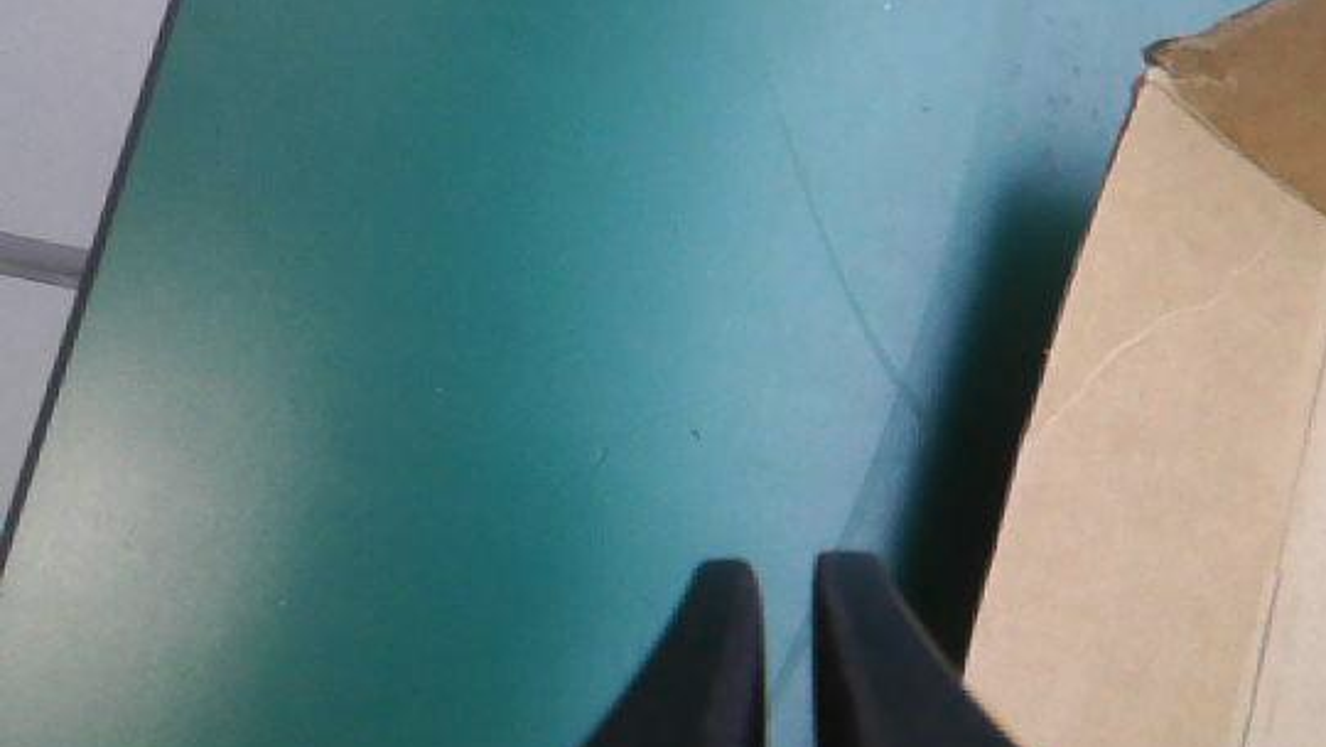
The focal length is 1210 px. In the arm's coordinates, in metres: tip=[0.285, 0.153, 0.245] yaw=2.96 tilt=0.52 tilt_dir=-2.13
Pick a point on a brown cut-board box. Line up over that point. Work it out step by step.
Brown cut-board box: at (1273, 627)
Where the gripper would land: (637, 544)
Error right in the picture ~ 0.173 m
Error up in the picture ~ -0.030 m
Picture right, in the arm's axes = (cos(yaw), sin(yaw)) = (cos(2.96), sin(2.96)) = (-0.984, 0.181)
Picture up, in the arm's axes = (-sin(yaw), cos(yaw)) = (-0.181, -0.984)
Move = error right * picture right + error up * picture up = 0.173 * (-0.984, 0.181) + (-0.030) * (-0.181, -0.984) = (-0.165, 0.061) m
Goal = tip + move = (0.285, 0.153) + (-0.165, 0.061) = (0.120, 0.214) m
Distance to move = sqrt((-0.165)**2 + 0.061**2) = 0.176 m
Lined up to begin with (within 0.02 m)? 0.176 >= 0.02, so no
